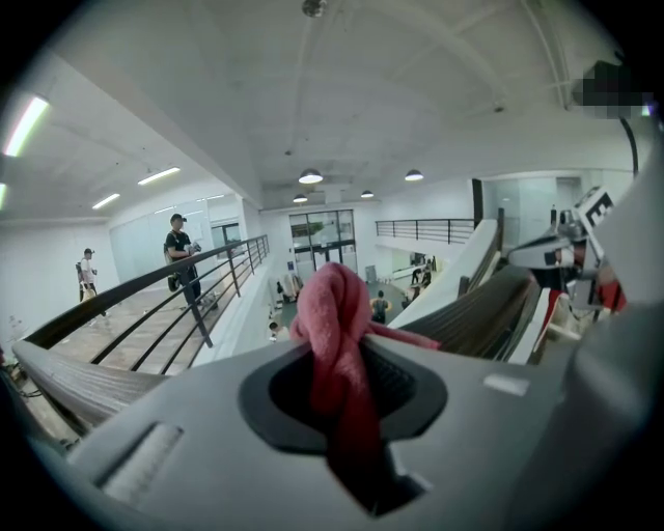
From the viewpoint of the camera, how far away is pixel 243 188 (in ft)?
9.643

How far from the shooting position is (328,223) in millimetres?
7958

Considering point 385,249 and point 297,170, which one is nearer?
point 297,170

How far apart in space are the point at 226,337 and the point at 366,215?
822.3 centimetres

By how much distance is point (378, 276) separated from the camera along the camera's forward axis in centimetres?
916.3

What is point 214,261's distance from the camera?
11.927ft

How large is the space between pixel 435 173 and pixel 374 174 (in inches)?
111.91

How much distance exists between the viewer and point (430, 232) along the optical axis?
5245 mm

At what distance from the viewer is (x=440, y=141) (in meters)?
3.404

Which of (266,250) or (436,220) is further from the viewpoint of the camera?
(266,250)

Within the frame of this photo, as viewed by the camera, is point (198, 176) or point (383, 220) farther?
point (383, 220)

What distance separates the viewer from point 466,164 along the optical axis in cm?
310.4

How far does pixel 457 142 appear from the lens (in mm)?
2968

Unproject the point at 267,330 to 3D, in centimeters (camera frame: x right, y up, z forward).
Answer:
(-154.0, -169.1, 328.3)

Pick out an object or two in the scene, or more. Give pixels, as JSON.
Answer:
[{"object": "cloth", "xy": [337, 310]}, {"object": "handrail", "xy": [83, 379]}]

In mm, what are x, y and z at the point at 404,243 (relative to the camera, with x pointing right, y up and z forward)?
(3160, 671, 6542)

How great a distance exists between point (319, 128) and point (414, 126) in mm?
2467

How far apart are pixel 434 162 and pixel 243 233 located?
614.0 cm
